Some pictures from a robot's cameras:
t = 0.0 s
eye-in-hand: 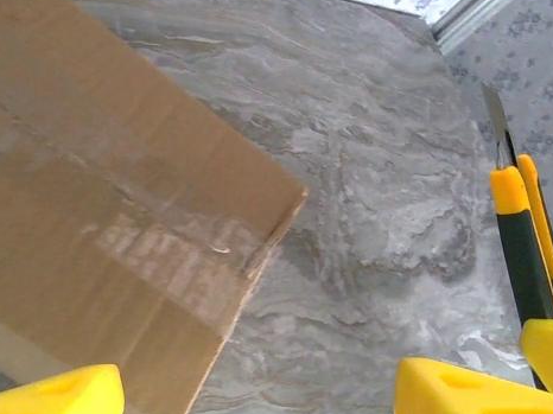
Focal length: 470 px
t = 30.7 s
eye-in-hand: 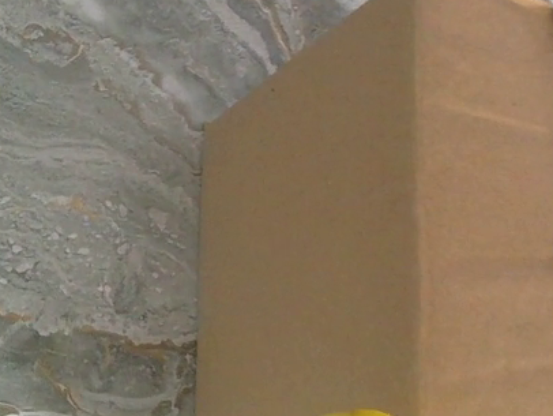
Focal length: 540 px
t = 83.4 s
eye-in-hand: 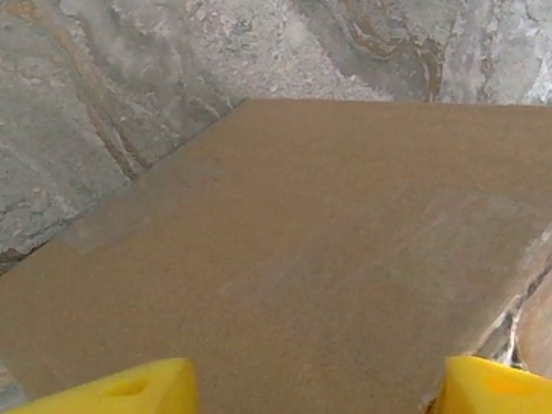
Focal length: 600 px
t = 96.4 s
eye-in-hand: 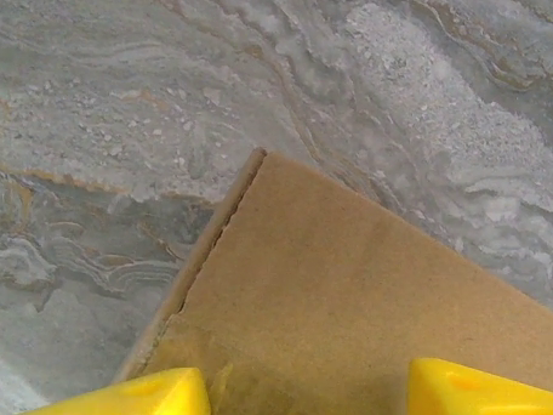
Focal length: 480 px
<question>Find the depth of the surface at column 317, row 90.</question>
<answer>about 26.6 cm</answer>
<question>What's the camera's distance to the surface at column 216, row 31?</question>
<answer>about 25.6 cm</answer>
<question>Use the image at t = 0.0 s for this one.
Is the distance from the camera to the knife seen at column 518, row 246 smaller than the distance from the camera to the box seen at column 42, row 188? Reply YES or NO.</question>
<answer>NO</answer>
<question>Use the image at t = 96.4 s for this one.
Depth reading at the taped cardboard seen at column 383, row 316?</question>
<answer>about 11.0 cm</answer>
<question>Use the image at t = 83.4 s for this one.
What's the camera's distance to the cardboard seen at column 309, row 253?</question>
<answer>about 13.7 cm</answer>
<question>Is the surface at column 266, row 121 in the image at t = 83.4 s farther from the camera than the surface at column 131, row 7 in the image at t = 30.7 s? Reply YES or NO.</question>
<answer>NO</answer>
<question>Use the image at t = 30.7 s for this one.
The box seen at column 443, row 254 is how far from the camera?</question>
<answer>about 11.9 cm</answer>
